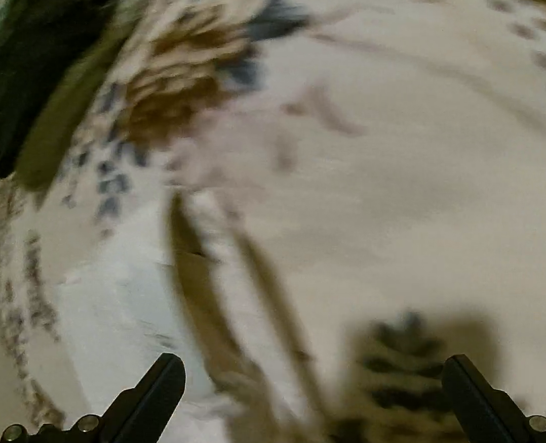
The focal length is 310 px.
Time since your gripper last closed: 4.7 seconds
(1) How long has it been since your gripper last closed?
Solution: 4.7 seconds
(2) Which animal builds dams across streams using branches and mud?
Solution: Beavers build dams from branches and mud.
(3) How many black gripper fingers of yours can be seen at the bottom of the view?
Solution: Two fingers
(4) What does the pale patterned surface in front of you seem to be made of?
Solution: It seems to be made of fabric.
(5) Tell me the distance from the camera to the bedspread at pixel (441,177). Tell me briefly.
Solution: Around 16.8 centimetres.
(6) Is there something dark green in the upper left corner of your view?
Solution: Yes, something dark green is in that corner.
